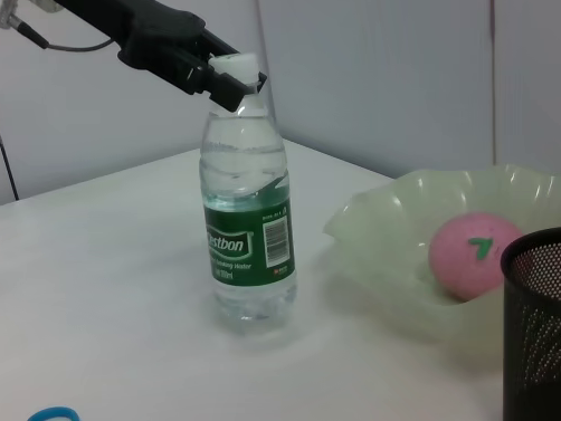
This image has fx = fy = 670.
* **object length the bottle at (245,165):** 15.0 centimetres
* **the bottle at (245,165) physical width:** 5.8 centimetres
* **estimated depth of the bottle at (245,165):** 43.6 centimetres
